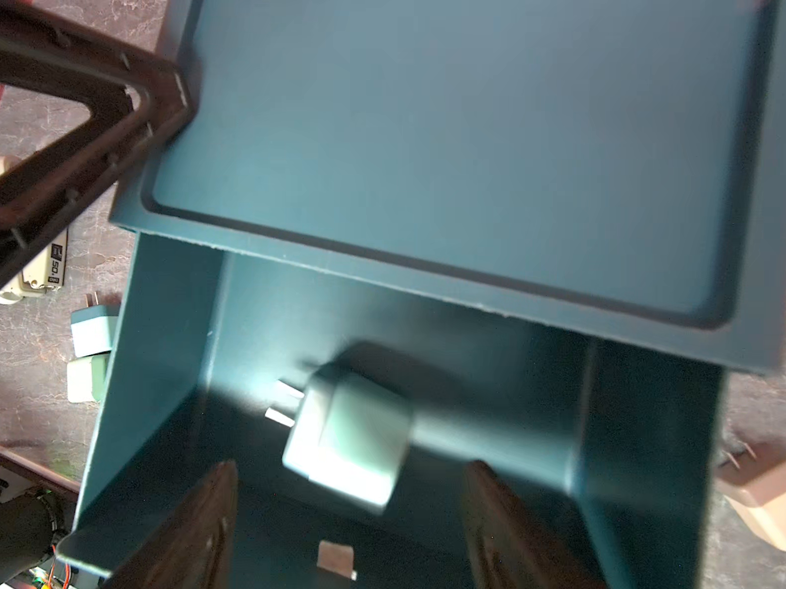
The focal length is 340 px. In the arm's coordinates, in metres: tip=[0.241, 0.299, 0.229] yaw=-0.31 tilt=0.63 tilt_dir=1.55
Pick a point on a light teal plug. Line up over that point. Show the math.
Light teal plug: at (348, 434)
Going straight down, the gripper lands at: (365, 444)
Offset right in the picture ≈ -0.006 m
Offset up in the picture ≈ 0.003 m
Picture right, in the arm's axes = (cos(yaw), sin(yaw)) = (cos(-0.31), sin(-0.31)) = (0.952, -0.305)
Picture up, in the arm's axes = (-sin(yaw), cos(yaw)) = (0.305, 0.952)
Move = offset right * picture right + offset up * picture up = -0.006 * (0.952, -0.305) + 0.003 * (0.305, 0.952) = (-0.005, 0.005) m
New position = tip + move = (0.241, 0.299) + (-0.005, 0.005) = (0.236, 0.304) m
Distance to move = sqrt((-0.005)^2 + 0.005^2) = 0.007 m
Already lined up (within 0.02 m)? 0.007 < 0.02, so yes
